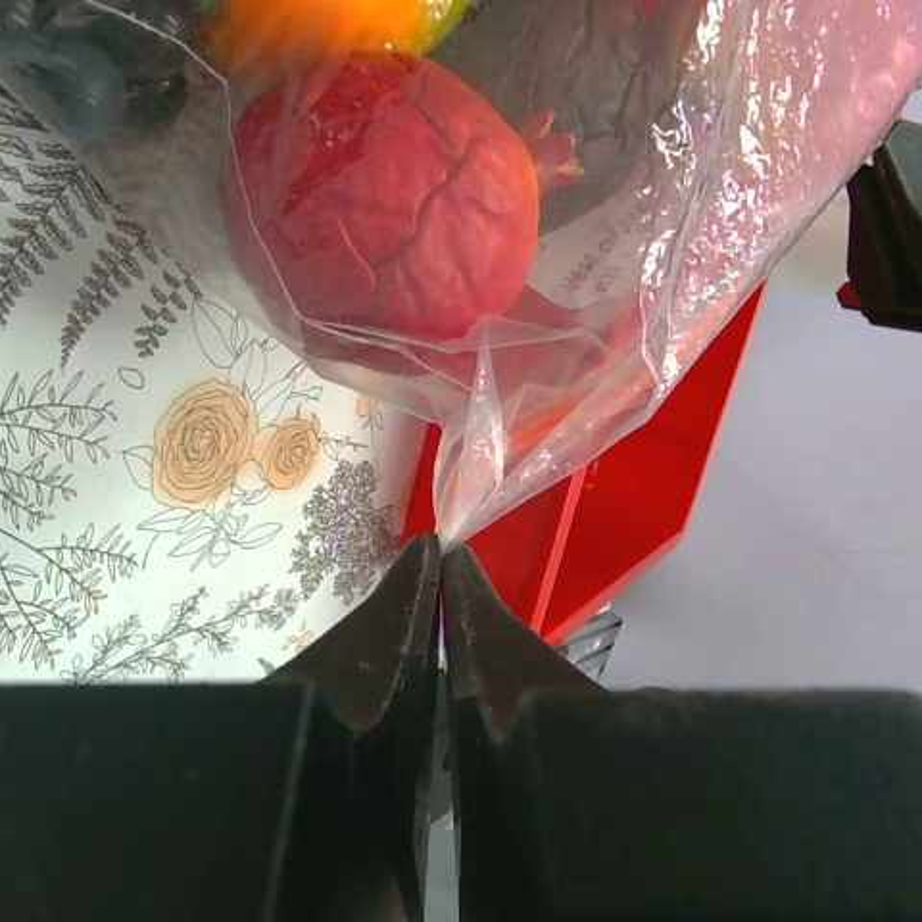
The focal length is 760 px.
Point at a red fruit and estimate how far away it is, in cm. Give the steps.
Location: (387, 191)
Edges: (308, 72), (456, 337)
Span in pixels = sqrt((456 - 308)^2 + (337 - 72)^2) = 304 px
True span ≈ 5.4 cm
Depth = focal length * true span / span in pixels = 760 * 5.4 / 304 = 13.5 cm
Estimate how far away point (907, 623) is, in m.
0.725
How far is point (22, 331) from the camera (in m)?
0.169
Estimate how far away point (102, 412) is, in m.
0.194
